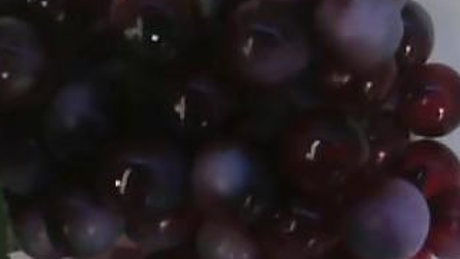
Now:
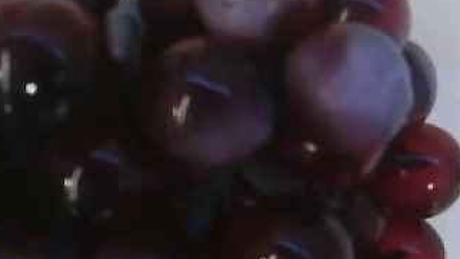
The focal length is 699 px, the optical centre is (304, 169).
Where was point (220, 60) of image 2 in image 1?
[272, 14]
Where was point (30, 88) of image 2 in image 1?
[154, 38]
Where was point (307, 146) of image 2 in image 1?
[336, 78]
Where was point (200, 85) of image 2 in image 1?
[259, 30]
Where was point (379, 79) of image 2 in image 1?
[379, 19]
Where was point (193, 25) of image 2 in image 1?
out of view
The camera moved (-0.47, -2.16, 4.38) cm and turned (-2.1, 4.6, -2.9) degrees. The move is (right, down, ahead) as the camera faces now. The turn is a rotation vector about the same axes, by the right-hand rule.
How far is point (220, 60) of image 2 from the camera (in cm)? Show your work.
In image 1: (272, 14)
Lens distortion: small
With the camera's turn undone = (272, 14) rotated by (2.1, -4.6, 2.9) degrees = (224, -17)
Disparity in y = -17 - 60 = -77 px
Pixels from centre = -17 - 169 = -186 px
Depth = (focal length * move down - pixels from centre * move ahead) / disparity = (699 * (-2.16) - (-186) * 4.38) / (-77) = (-1509.84 - (-814.68)) / (-77) = -695.16 / (-77) = 9.0 cm
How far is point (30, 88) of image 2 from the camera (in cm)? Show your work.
In image 1: (154, 38)
Lens distortion: small
With the camera's turn undone = (154, 38) rotated by (2.1, -4.6, 2.9) degrees = (100, -1)
Disparity in y = -1 - 88 = -89 px
Pixels from centre = -1 - 169 = -170 px
Depth = (focal length * move down - pixels from centre * move ahead) / disparity = (699 * (-2.16) - (-170) * 4.38) / (-89) = (-1509.84 - (-744.6)) / (-89) = -765.24 / (-89) = 8.6 cm
